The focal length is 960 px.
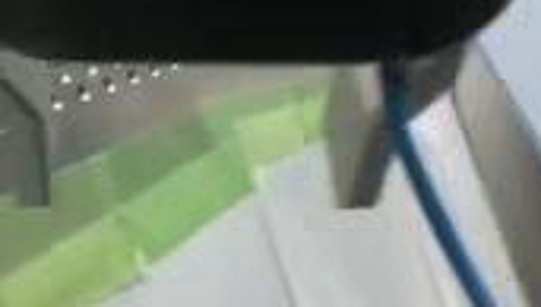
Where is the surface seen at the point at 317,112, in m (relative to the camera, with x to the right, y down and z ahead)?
(0.028, -0.025, 0.590)

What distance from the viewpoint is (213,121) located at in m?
0.471

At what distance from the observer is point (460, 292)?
0.761m

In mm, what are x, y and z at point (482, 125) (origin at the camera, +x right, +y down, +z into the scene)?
(187, -26, 901)

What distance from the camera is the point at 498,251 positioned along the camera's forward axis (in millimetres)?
864

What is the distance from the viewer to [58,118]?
1.187 feet

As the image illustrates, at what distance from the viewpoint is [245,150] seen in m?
0.491

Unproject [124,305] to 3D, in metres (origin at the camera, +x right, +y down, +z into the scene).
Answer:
(-0.056, 0.059, 0.368)

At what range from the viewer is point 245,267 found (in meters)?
0.459

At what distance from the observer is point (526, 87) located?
846 millimetres

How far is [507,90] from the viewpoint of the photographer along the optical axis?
0.822 m

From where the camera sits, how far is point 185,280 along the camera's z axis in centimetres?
40.9
